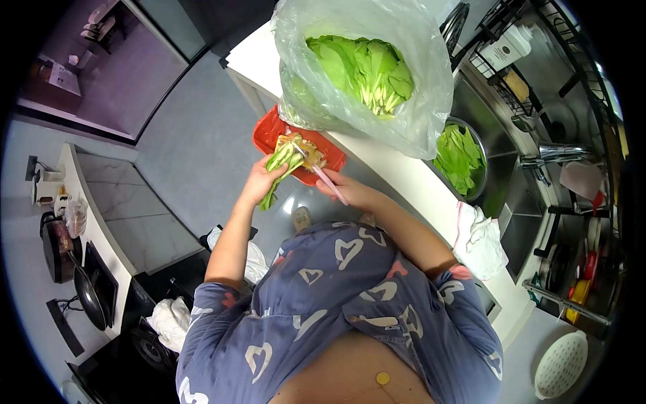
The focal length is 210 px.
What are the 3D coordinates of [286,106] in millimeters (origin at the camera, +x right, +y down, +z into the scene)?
(-74, -227, 425)

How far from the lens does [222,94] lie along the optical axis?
43.41 inches

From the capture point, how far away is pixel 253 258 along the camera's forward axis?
1.33 m

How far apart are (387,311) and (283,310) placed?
130 millimetres

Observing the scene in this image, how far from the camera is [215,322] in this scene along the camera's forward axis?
0.23 metres

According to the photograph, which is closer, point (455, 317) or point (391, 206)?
point (455, 317)

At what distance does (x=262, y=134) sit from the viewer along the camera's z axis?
60.3 centimetres

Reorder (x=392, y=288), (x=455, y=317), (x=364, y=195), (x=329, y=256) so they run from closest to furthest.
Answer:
(x=455, y=317), (x=392, y=288), (x=329, y=256), (x=364, y=195)

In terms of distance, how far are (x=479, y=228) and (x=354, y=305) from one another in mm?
485

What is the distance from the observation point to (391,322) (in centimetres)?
18.4

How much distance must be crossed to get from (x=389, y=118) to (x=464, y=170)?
0.49m

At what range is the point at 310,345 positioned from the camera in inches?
7.15

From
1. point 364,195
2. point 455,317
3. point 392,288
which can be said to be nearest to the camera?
point 455,317

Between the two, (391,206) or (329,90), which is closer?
(329,90)

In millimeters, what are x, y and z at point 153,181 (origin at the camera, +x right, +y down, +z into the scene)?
(-1373, -213, 1309)

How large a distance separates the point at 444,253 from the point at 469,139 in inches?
23.71

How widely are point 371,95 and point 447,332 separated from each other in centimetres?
44.3

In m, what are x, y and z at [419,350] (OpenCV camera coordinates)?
(0.105, 0.149, 0.158)

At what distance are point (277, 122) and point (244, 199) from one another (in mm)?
310

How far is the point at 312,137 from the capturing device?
0.72 meters

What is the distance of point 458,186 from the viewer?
67.2cm

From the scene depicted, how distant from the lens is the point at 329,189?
16.07 inches
